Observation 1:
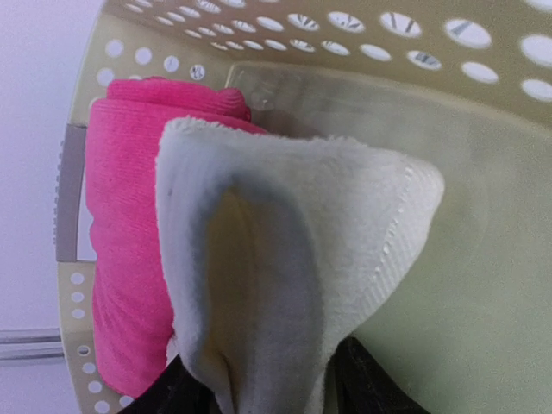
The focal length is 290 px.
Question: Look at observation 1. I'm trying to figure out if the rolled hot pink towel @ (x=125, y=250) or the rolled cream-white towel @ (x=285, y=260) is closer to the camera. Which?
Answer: The rolled cream-white towel is closer.

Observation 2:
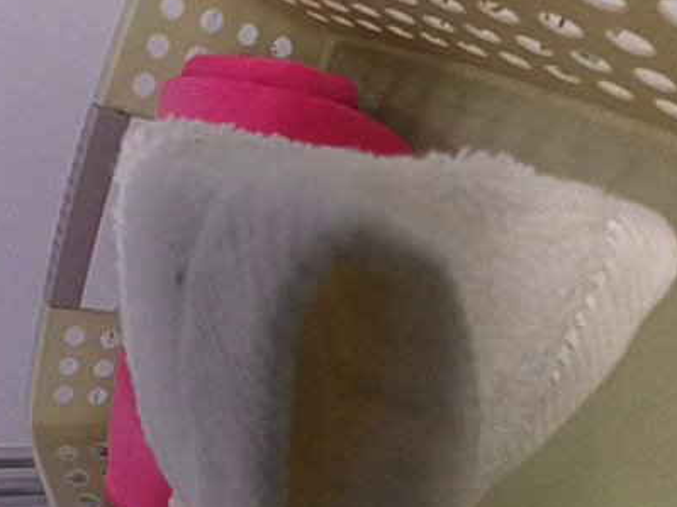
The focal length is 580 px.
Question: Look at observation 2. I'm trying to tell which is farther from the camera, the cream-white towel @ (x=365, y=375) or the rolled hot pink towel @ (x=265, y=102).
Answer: I'd go with the rolled hot pink towel.

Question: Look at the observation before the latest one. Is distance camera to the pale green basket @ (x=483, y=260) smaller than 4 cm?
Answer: no

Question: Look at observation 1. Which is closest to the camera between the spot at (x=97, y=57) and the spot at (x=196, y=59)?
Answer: The spot at (x=97, y=57), I think.

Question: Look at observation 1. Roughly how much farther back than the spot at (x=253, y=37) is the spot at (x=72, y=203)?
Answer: The spot at (x=72, y=203) is 3.5 cm farther back.

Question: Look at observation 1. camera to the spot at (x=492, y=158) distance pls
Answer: That's 6.6 cm.

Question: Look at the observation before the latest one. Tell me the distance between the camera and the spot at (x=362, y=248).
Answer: Somewhere near 6.8 cm.

